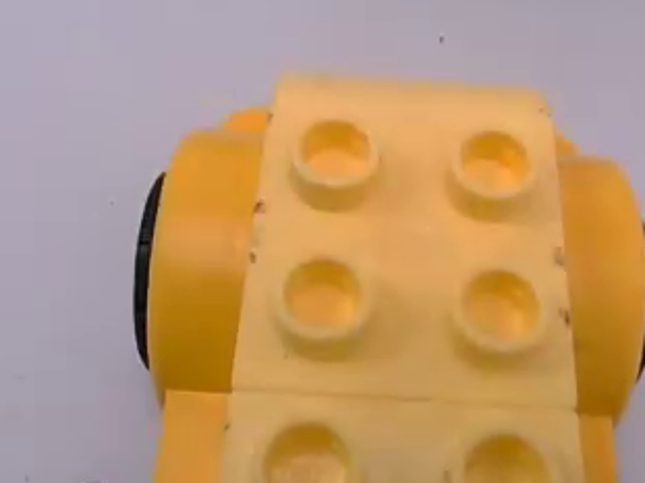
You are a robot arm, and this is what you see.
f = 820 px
Input: What gripper opening do I need for the yellow studded block at (403, 278) in centimeters?
Output: 2.8cm
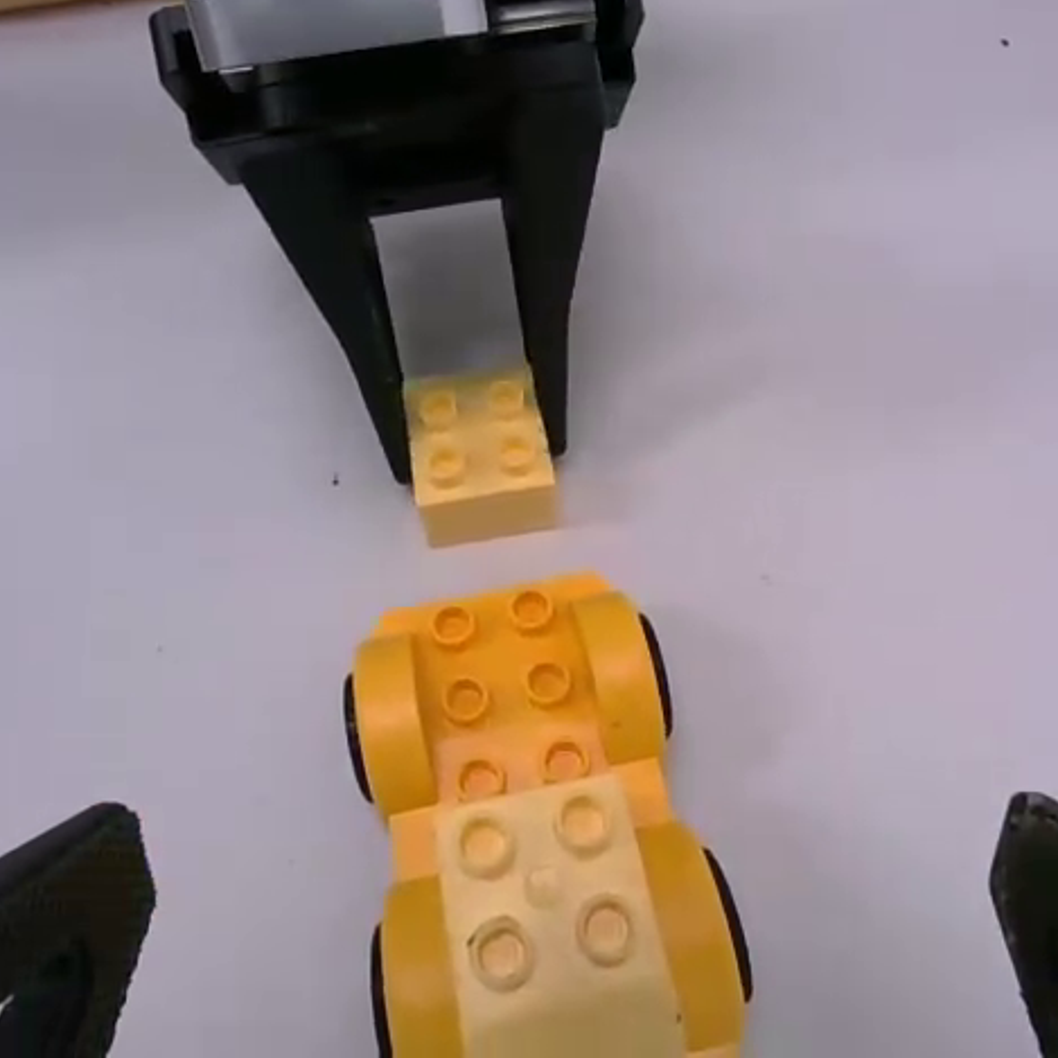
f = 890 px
Input: What gripper opening do I need for the light yellow block at (481, 461) in centimeters?
Output: 3.1cm
